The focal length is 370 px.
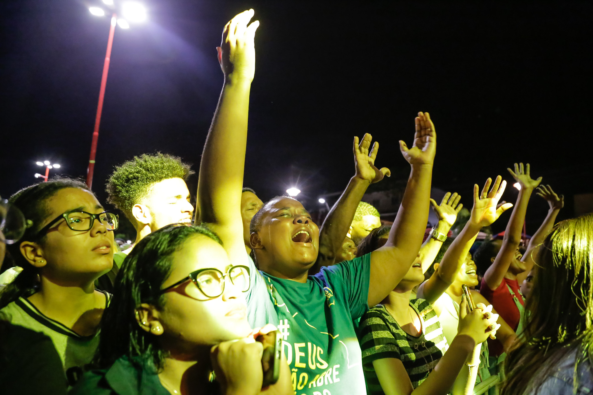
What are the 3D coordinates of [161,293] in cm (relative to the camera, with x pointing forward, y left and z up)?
(132, 48, -34)

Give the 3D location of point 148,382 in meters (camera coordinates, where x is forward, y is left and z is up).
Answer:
(1.25, 0.50, -0.63)

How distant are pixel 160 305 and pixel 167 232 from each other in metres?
0.28

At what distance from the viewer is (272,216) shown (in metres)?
2.41

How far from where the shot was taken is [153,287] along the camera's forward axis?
1.33 m

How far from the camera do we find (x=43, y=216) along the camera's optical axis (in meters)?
1.79

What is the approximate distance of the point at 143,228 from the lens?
10.5 feet

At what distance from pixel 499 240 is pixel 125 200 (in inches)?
203

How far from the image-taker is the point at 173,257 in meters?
1.36

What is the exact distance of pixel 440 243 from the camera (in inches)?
141

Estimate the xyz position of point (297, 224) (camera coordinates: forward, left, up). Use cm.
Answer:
(231, -1, -17)

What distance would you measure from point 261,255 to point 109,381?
1260mm

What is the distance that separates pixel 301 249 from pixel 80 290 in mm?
1173

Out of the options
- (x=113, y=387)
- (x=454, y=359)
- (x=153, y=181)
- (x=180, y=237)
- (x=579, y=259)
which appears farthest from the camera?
(x=153, y=181)

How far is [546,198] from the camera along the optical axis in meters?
5.87

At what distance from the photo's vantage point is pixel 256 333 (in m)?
1.23

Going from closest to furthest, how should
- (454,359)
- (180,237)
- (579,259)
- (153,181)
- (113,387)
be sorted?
(113,387), (180,237), (579,259), (454,359), (153,181)

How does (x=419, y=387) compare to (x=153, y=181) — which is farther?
(x=153, y=181)

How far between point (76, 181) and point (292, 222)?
128 cm

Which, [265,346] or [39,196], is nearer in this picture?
[265,346]

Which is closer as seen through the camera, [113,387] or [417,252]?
[113,387]

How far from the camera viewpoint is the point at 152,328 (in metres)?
1.31

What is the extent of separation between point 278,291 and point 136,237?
1.84 metres
